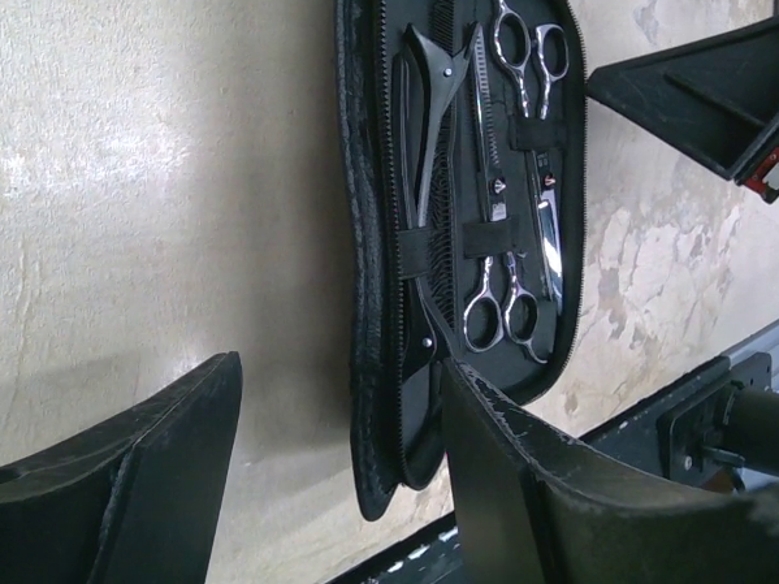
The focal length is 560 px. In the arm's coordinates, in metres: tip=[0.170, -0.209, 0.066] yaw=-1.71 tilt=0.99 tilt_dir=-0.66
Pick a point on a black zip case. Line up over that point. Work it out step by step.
Black zip case: pixel (464, 158)
Where the gripper would land: (243, 341)
Gap right in the image: about 0.100 m
Gap up in the image: about 0.074 m
Image right, in the arm's axes = (cos(yaw), sin(yaw)) = (cos(-1.71), sin(-1.71)) = (-0.139, -0.990)
Image up, in the arm's axes = (-sin(yaw), cos(yaw)) = (0.990, -0.139)
Move = gap right * image right + gap up * image up = 0.100 * (-0.139, -0.990) + 0.074 * (0.990, -0.139) = (0.059, -0.109) m
Target = tip + move = (0.170, -0.209) + (0.059, -0.109) = (0.229, -0.318) m
Length of the move = sqrt(0.059^2 + (-0.109)^2) = 0.124 m
Lined up before the move (within 0.02 m)? 0.124 >= 0.02, so no
